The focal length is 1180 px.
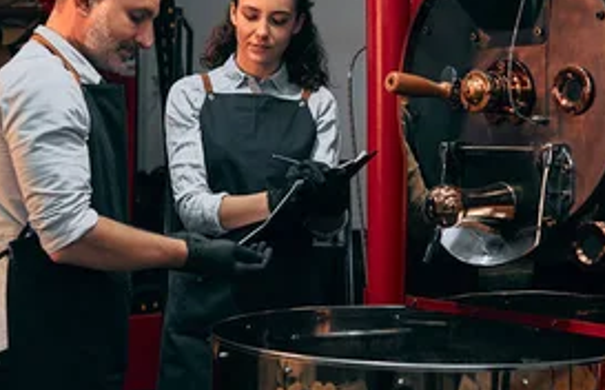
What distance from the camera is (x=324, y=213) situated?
234 cm

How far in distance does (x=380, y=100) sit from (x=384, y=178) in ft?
0.66

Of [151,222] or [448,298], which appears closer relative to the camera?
[448,298]

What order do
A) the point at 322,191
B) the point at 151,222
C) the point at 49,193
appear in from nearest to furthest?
the point at 49,193, the point at 322,191, the point at 151,222

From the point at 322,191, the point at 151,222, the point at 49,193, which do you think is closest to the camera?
the point at 49,193

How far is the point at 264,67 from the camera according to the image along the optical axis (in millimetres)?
2642

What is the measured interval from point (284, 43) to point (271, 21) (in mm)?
77

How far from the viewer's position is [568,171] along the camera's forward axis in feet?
6.25

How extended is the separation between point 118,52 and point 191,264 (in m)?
0.40

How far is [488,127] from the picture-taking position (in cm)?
205

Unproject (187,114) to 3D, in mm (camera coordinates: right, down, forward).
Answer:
(-255, -179, 2604)

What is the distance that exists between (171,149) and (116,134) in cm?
50

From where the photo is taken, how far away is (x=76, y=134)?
1925 millimetres

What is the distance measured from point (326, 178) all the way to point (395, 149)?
623mm

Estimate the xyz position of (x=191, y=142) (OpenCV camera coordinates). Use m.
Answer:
(-0.24, -0.11, 2.58)

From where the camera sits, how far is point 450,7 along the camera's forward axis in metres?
2.16

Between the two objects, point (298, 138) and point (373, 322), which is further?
point (298, 138)

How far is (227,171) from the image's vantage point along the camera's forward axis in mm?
2574

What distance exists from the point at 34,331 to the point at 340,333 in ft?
1.67

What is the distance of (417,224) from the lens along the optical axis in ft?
7.38

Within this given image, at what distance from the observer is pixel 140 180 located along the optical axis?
5307 millimetres

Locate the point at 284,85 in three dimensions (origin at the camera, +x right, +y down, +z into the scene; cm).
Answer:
(-4, -25, 268)

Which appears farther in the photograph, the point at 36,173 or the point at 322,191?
the point at 322,191
